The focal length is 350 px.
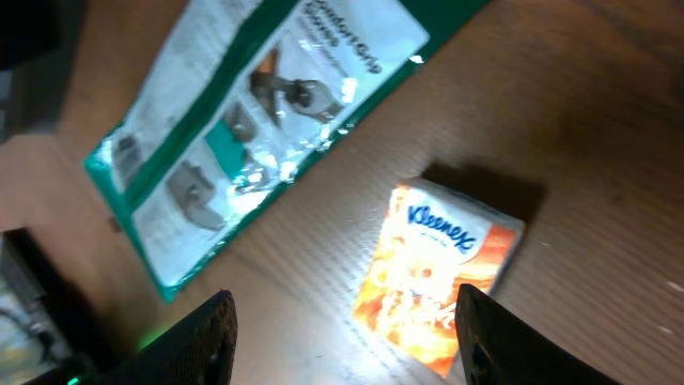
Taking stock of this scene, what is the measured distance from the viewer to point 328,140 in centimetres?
18.2

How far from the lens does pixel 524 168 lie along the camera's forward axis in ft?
0.482

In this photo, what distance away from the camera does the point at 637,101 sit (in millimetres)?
127

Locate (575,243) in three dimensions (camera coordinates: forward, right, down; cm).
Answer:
(14.2, 9.8, 2.2)

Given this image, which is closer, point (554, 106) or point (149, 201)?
point (554, 106)

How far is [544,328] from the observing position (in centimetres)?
15.1

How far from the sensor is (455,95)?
0.156 metres

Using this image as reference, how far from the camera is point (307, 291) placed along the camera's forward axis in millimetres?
211

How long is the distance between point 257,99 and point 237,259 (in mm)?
110

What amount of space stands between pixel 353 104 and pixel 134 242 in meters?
0.208

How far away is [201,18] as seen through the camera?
0.206 m

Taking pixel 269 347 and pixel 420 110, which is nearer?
pixel 420 110

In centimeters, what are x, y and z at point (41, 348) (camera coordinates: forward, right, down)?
(33.3, -28.8, 15.2)

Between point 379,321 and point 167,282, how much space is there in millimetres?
174

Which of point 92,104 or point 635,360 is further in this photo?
point 92,104

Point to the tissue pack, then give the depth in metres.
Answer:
(444, 272), 0.138 metres

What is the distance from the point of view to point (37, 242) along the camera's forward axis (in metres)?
0.383
